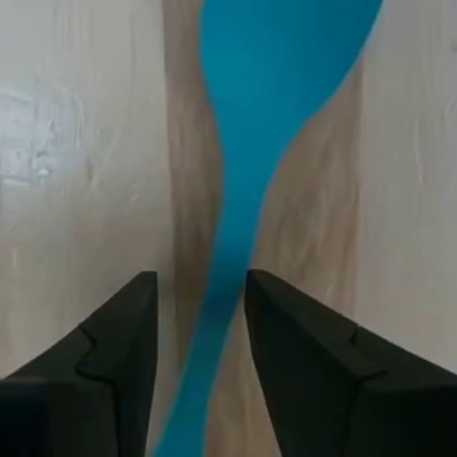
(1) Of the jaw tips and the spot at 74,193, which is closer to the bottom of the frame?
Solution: The jaw tips are closer to the bottom edge than the spot at 74,193.
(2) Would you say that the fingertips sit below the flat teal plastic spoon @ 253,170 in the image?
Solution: Yes.
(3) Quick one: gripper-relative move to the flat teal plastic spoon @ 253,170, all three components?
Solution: 1.0 cm to the right, 2.9 cm up and 0.6 cm forward in the gripper frame.
